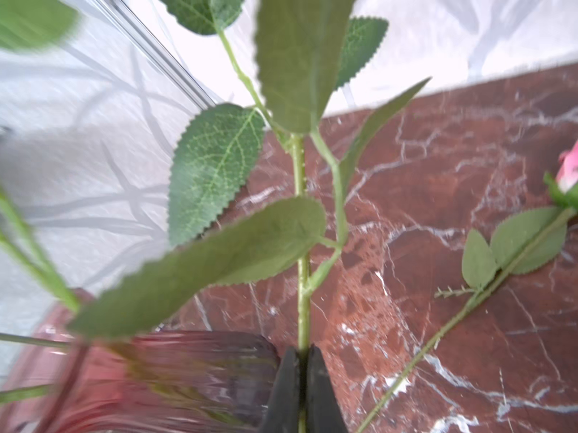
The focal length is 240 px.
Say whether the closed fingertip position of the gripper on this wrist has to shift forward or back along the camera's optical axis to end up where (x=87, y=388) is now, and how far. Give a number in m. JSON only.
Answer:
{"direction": "forward", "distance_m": 0.056}

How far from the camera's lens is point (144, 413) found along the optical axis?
0.20m

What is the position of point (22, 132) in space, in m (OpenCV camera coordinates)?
(-0.486, -0.144, 0.469)

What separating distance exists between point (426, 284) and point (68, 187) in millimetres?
662

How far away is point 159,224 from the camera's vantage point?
64.6 centimetres

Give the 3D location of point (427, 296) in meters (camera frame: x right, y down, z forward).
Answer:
(0.141, 0.076, 0.241)

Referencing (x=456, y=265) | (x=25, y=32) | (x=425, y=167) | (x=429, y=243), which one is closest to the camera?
(x=25, y=32)

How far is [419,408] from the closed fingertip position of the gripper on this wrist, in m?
0.19

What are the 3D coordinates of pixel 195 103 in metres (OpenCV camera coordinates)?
(-0.251, -0.289, 0.677)

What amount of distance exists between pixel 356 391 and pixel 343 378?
17 mm

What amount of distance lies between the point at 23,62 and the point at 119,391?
0.59 metres

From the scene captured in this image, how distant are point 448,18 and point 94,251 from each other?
29.67 inches

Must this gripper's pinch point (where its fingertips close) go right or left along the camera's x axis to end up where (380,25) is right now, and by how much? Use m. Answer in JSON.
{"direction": "right", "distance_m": 0.029}

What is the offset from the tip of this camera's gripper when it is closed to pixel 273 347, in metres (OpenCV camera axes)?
(-0.022, 0.107, 0.221)

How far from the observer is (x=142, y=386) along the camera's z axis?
0.19 metres

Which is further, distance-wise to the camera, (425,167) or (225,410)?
(425,167)

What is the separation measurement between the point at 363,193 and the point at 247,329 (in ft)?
0.82

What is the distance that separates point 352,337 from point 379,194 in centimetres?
17.6

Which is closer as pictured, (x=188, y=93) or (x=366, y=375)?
(x=366, y=375)

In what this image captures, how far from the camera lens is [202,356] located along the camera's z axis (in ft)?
0.78

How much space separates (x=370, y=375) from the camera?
0.776 ft

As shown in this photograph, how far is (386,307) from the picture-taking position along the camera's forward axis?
258 mm

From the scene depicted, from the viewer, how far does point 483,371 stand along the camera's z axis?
19.2 centimetres

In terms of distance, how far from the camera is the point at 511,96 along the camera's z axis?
288mm

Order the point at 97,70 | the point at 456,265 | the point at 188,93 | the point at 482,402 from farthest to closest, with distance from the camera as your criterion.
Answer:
the point at 188,93
the point at 97,70
the point at 456,265
the point at 482,402

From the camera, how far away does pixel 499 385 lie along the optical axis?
0.599ft

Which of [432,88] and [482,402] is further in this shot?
[432,88]
